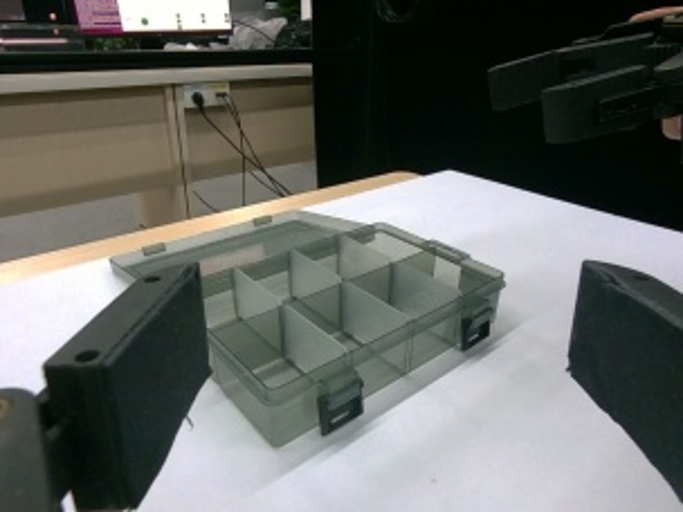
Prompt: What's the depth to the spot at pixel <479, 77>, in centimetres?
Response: 93.9 cm.

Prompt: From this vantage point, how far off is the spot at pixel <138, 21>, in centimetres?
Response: 142.0 cm.

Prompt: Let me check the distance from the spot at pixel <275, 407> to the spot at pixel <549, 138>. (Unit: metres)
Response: 0.174 m.

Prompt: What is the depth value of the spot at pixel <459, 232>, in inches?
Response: 20.7 in.

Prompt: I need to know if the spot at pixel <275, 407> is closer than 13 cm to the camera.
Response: No.

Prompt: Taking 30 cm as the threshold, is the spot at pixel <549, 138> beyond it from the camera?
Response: No.

